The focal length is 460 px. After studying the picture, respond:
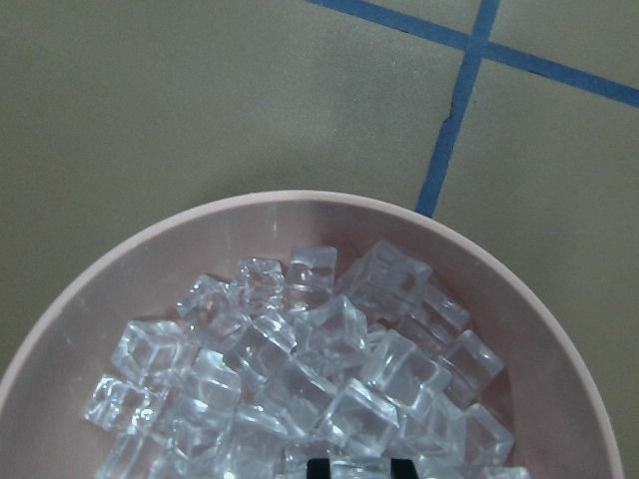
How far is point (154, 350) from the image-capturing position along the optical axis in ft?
0.617

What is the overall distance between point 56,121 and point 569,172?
28.2cm

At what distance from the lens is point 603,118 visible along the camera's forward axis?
0.255 m

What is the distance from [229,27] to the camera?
25.8cm

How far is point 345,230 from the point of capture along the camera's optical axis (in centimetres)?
17.2

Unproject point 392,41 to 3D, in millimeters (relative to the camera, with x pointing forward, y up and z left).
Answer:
(258, 110, -40)

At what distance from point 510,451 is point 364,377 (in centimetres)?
7.0

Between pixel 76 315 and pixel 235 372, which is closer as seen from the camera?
pixel 76 315

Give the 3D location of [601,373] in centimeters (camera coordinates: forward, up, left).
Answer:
(24.1, -7.1, -14.7)

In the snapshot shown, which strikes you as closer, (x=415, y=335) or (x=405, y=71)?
(x=415, y=335)

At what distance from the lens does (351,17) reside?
259 mm

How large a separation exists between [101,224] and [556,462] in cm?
23.5

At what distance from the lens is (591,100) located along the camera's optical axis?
255 mm

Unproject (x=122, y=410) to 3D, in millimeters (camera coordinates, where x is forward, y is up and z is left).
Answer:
(186, -70, 80)

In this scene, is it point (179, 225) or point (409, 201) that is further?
point (409, 201)

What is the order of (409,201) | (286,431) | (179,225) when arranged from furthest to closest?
1. (409,201)
2. (286,431)
3. (179,225)

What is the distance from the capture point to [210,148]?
251mm

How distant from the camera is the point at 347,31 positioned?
258 millimetres

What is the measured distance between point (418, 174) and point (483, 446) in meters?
0.136

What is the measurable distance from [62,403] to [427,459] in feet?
0.453

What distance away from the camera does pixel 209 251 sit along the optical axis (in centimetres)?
17.8

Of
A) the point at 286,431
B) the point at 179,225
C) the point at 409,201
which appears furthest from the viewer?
the point at 409,201

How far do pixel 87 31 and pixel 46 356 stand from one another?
0.628 feet
